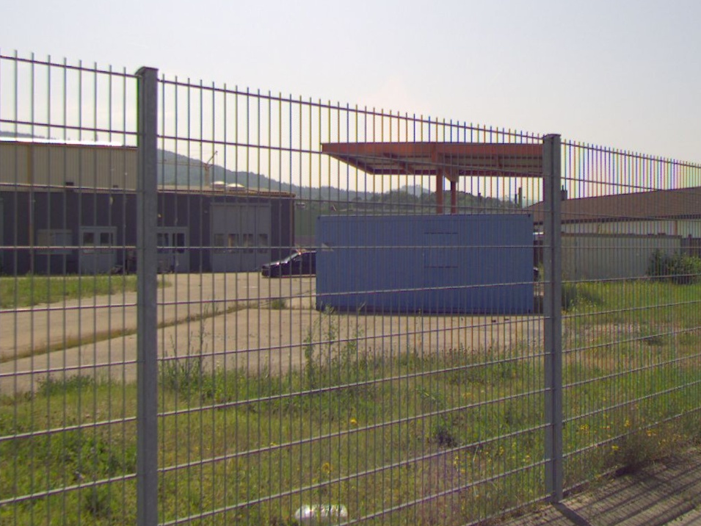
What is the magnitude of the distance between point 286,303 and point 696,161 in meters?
16.6

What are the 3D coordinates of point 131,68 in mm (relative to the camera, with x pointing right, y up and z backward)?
(-783, 670, -2607)

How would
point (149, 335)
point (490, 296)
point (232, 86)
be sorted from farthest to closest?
point (490, 296) → point (149, 335) → point (232, 86)

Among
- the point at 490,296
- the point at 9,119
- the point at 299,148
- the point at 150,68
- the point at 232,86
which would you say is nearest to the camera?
the point at 9,119

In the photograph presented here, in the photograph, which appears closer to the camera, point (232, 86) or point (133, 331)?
point (232, 86)

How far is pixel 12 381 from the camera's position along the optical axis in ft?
31.7

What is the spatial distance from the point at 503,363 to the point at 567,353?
6.22ft

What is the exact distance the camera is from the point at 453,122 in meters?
3.75

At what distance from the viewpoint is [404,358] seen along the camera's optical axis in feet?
34.2

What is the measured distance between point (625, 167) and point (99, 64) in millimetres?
3469

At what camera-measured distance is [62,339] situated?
536 inches

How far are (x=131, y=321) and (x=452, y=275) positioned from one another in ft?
49.3

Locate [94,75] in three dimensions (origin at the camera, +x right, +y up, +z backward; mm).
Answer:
(-869, 614, -2469)

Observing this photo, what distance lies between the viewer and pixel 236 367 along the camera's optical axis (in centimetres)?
969

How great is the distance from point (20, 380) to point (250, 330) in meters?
6.16

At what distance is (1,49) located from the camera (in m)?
2.37

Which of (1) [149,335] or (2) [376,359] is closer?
(2) [376,359]

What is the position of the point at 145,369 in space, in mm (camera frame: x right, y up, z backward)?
(-2943, -1465, -10558)

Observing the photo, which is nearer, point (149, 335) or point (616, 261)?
point (149, 335)

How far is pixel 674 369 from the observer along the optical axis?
27.9 feet

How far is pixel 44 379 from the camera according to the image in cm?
975

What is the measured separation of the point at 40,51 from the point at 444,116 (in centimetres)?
187

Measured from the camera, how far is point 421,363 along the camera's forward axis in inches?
379
